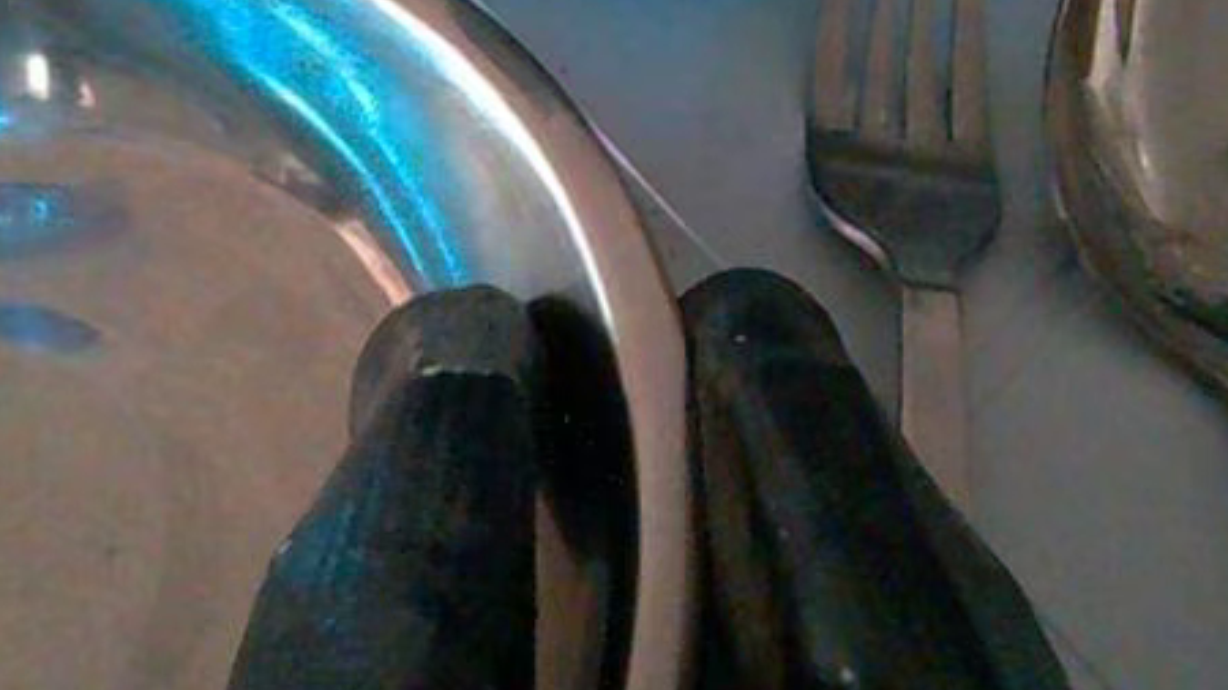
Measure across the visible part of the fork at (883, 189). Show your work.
Real size ~ 2.0 cm
Endpoints: (816, 194), (998, 182)
Apparent size = sqrt((998 - 816)**2 + (194 - 182)**2) = 182 px
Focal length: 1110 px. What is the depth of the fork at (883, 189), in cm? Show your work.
Distance from the camera = focal length * real size / apparent size = 1110 * 2.0 / 182 = 12.2 cm
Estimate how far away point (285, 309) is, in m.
0.129
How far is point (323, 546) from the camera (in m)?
0.065
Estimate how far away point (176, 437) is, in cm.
12.2
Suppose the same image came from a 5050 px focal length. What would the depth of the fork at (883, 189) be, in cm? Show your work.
Distance from the camera = focal length * real size / apparent size = 5050 * 2.0 / 182 = 55.5 cm
